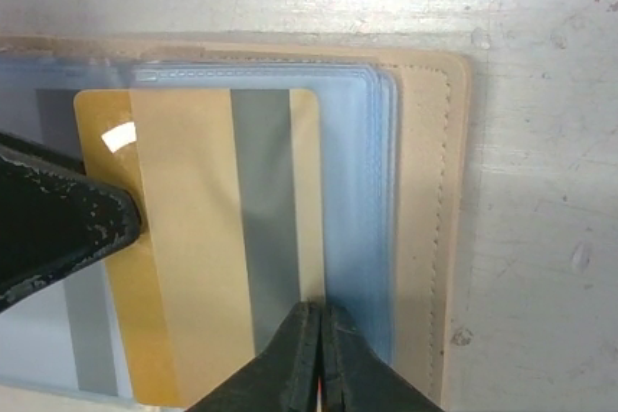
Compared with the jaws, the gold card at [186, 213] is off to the left.
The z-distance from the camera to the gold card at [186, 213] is 14 centimeters.
